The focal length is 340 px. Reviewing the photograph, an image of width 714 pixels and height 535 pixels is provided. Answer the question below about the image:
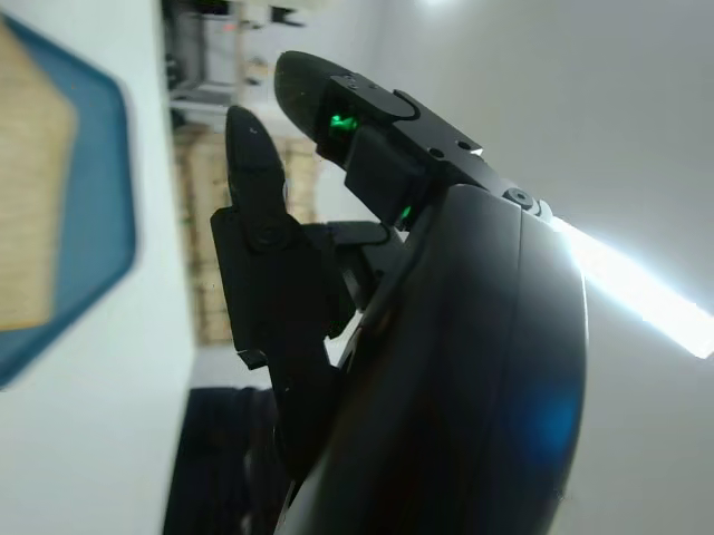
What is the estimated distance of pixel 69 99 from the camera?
0.719 ft

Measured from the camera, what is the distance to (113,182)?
0.287m

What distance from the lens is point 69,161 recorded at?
0.725 feet

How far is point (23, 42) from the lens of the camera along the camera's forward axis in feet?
0.550

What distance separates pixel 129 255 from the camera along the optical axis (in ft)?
1.038

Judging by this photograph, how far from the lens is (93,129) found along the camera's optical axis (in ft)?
0.827

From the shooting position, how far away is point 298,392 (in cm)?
7.1

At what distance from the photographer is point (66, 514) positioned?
0.712ft

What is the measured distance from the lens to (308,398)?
0.231ft

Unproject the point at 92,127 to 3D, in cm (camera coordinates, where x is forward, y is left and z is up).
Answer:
(25.0, 19.2, 10.2)
